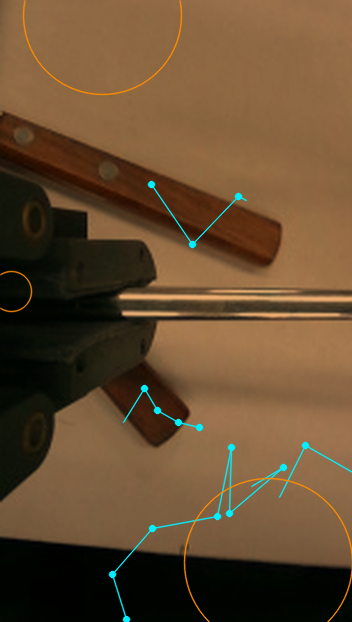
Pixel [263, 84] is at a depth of 17.4cm.
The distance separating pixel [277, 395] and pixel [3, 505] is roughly 9.5cm.
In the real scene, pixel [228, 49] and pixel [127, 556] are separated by 17.4cm, point to point.
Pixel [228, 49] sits 17.1cm from the camera.
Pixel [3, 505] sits 15.5cm from the camera.
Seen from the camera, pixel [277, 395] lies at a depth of 17.7cm.
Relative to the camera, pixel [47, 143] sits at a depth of 14.6cm.
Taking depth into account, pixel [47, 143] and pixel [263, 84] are 8.3cm apart.
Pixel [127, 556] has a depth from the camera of 16.7cm.
